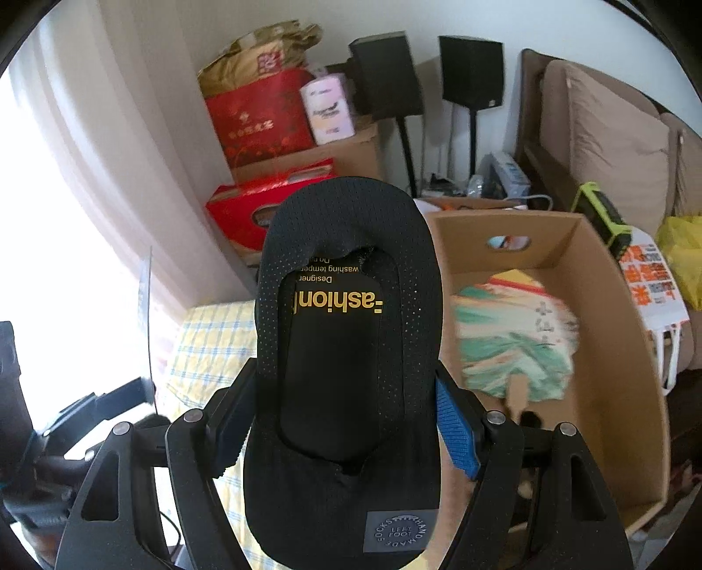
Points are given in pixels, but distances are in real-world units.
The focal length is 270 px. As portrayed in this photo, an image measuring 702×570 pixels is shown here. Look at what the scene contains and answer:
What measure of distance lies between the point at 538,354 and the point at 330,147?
1.847 ft

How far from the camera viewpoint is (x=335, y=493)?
89 millimetres

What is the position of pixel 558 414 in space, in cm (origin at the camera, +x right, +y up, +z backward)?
(24.6, -14.1, -21.3)

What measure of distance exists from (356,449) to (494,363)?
9.68 inches

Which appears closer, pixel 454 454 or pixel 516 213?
pixel 454 454

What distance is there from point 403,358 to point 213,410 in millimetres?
70

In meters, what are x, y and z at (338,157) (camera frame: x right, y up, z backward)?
(-0.012, 0.304, -0.563)

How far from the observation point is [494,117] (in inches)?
27.62

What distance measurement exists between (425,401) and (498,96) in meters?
0.846

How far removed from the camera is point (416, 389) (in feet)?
0.313

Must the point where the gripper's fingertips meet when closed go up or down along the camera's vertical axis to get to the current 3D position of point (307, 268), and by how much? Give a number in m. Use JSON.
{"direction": "up", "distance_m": 0.045}

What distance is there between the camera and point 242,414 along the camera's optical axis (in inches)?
3.22

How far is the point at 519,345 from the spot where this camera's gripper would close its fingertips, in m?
0.259

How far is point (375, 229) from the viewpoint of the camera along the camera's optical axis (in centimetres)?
10.1

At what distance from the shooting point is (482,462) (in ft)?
0.183

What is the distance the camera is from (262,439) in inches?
3.61

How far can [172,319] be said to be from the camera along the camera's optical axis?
43.0cm

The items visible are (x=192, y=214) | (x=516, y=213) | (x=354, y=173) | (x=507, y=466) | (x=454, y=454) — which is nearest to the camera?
(x=507, y=466)

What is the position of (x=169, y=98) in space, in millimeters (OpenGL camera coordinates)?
(-360, 397, -362)

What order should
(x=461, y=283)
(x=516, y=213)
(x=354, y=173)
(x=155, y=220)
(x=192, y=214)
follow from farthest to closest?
(x=354, y=173), (x=192, y=214), (x=155, y=220), (x=461, y=283), (x=516, y=213)

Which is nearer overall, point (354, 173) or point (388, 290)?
point (388, 290)

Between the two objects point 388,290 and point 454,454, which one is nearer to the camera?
point 454,454

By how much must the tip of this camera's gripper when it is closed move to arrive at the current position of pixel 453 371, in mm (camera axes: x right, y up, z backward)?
(80, -23, -54)

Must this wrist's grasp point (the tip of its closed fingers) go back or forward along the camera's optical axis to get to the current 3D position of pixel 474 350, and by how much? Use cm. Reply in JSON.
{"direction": "forward", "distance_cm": 15.8}

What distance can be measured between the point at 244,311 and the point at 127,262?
0.718 feet

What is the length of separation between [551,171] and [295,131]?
69.0cm

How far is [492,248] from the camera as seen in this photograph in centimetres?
32.3
